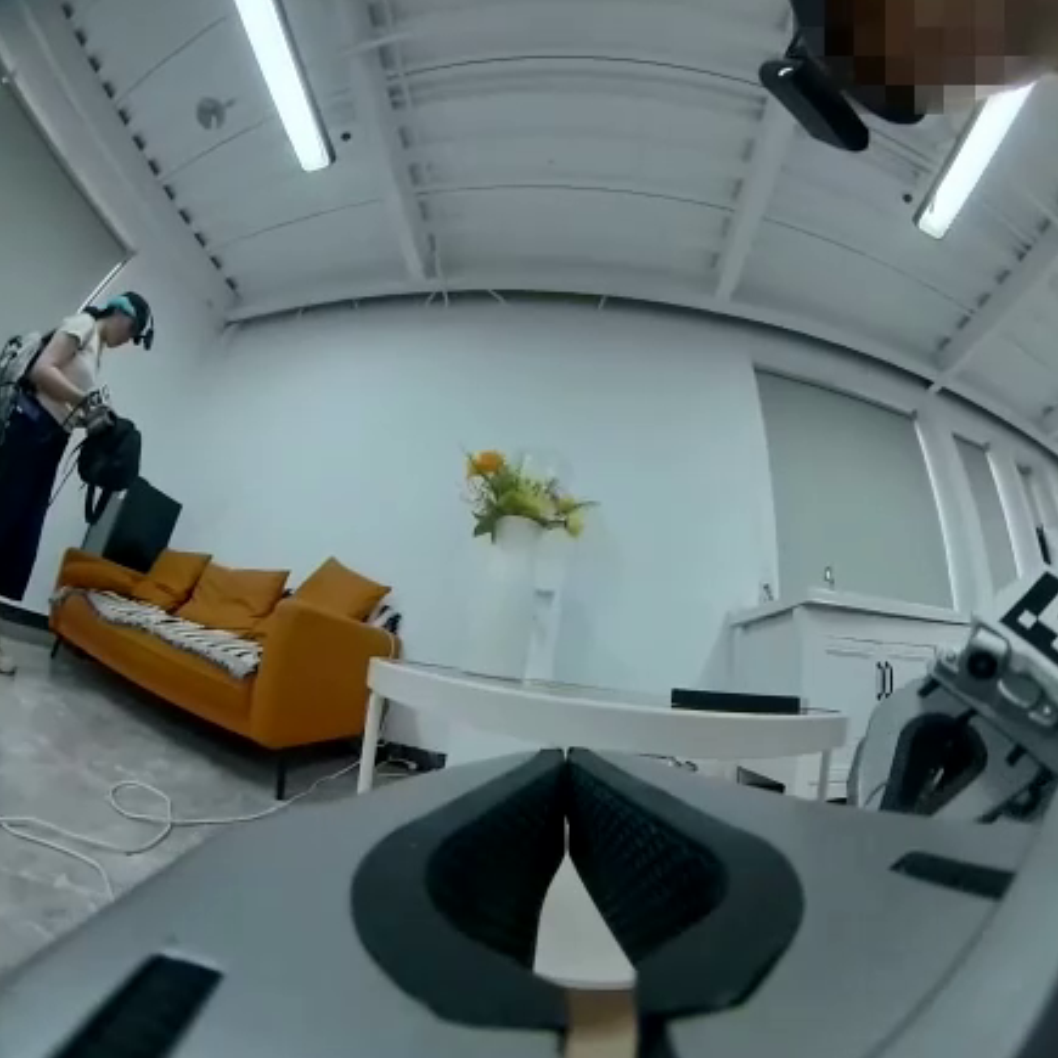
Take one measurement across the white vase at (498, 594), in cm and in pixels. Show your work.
Actual size ≈ 8.5 cm
Opposite edges: (476, 592), (534, 599)
Size in the image = √((534 - 476)² + (599 - 592)²) = 58 px
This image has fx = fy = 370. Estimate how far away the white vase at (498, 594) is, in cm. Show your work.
Distance = focal length · actual size / size in the image = 370 · 8.5 / 58 = 54.2 cm
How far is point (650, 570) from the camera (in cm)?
156.9
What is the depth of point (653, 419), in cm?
180.9
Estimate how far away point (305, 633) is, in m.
0.874
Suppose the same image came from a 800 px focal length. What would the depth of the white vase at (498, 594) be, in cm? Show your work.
Distance = focal length · actual size / size in the image = 800 · 8.5 / 58 = 117.2 cm
